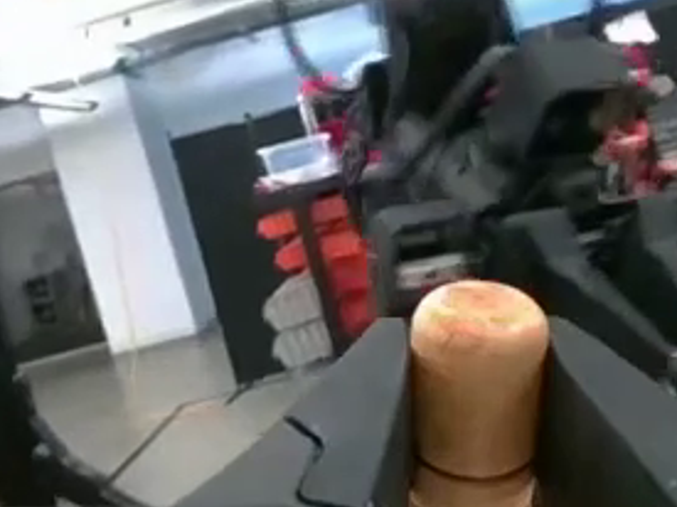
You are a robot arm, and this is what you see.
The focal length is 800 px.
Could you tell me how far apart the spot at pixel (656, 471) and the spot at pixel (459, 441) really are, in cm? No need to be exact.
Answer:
3 cm
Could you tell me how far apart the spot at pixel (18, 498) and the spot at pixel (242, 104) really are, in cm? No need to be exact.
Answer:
479 cm
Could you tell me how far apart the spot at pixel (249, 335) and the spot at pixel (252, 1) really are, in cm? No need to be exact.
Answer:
215 cm
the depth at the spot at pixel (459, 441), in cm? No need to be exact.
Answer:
9 cm
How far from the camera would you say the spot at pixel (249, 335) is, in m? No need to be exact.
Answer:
5.08 m
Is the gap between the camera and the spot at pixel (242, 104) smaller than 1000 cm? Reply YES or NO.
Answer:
YES
